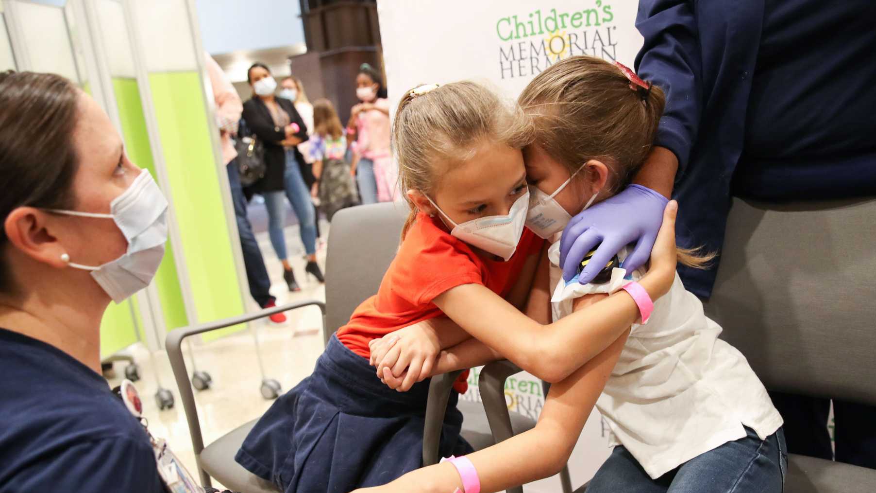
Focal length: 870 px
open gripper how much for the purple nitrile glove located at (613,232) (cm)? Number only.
9.7
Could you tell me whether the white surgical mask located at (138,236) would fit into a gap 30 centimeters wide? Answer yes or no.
yes
